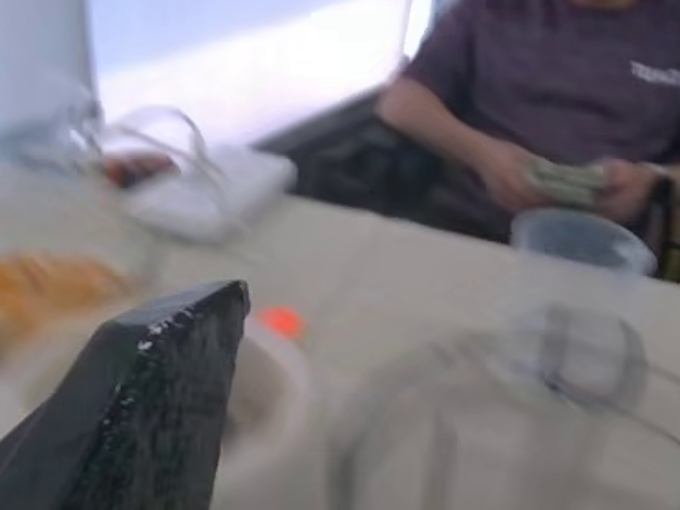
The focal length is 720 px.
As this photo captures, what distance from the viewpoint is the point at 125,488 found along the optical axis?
67 millimetres

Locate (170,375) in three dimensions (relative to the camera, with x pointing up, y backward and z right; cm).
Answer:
(-1.2, -7.7, -1.7)

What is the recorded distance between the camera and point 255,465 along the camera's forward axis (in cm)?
22.5

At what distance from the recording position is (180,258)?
24.88 inches

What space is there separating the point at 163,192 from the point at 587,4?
731mm

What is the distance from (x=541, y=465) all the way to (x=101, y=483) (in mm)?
416

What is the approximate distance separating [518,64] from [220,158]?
542 millimetres

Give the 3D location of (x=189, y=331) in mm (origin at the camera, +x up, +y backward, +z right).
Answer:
(-9, -83, -17)

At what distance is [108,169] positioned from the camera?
734mm

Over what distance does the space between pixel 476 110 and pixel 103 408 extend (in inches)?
43.97

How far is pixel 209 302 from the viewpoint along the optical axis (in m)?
0.091

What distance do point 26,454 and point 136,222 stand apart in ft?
2.014

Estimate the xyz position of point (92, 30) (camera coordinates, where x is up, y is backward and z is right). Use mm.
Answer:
(306, -1018, -334)

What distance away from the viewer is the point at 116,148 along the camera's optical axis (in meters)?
0.764

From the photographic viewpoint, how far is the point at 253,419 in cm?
26.3

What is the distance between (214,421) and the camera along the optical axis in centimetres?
9.2

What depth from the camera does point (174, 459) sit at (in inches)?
3.07
